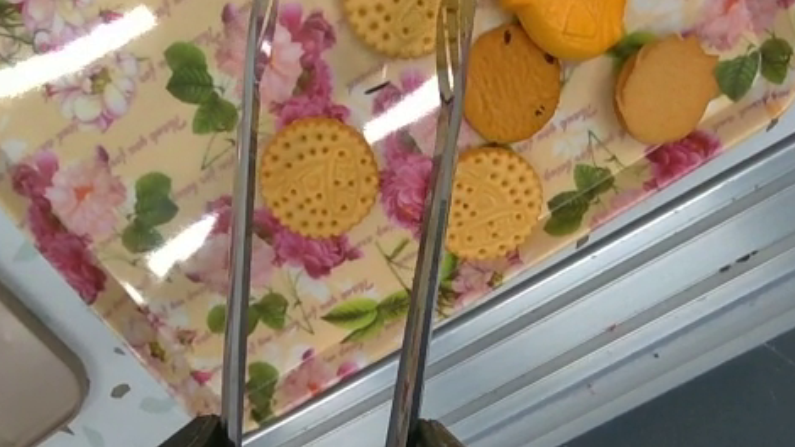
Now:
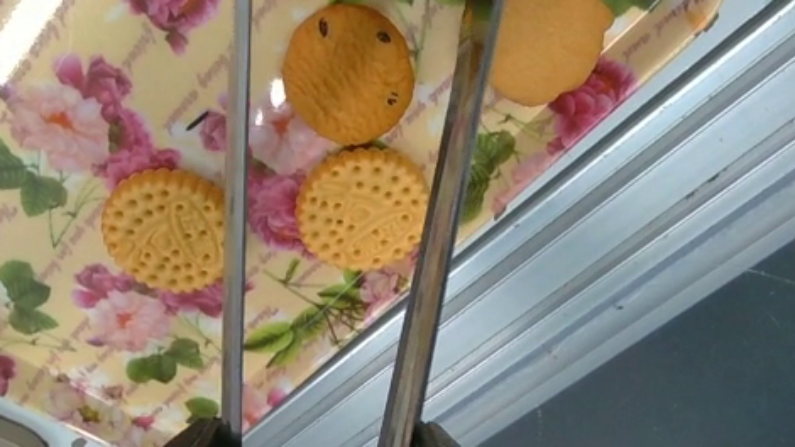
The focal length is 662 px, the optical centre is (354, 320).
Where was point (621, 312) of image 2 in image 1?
[656, 360]
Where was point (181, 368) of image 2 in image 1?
[261, 325]
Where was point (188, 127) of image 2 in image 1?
[366, 92]
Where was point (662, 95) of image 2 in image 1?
[726, 173]
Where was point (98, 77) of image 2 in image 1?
[312, 27]
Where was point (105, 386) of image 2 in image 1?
[180, 328]
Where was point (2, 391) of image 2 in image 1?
[90, 300]
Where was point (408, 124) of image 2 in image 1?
[538, 141]
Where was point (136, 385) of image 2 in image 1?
[210, 333]
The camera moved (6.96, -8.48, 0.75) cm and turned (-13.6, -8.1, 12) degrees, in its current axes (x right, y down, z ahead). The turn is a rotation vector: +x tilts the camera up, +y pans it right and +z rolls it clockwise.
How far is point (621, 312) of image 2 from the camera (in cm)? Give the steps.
Match in image 1: (656, 360)
Lens distortion: small
Corrected for the turn = (656, 360) rotated by (13.6, 8.1, -12) degrees = (772, 117)
Parallax in y = 117 - 312 = -195 px
Pixels from centre = 117 - 320 = -203 px
Depth = (focal length * move down - pixels from centre * move ahead) / parallax = (662 * (-8.48) - (-203) * 0.75) / (-195) = (-5613.76 - (-152.25)) / (-195) = -5461.51 / (-195) = 28.0 cm
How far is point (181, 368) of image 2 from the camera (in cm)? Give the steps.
Match in image 1: (261, 325)
Lens distortion: small
Corrected for the turn = (261, 325) rotated by (13.6, 8.1, -12) degrees = (340, 177)
Parallax in y = 177 - 368 = -191 px
Pixels from centre = 177 - 320 = -143 px
Depth = (focal length * move down - pixels from centre * move ahead) / parallax = (662 * (-8.48) - (-143) * 0.75) / (-191) = (-5613.76 - (-107.25)) / (-191) = -5506.51 / (-191) = 28.8 cm
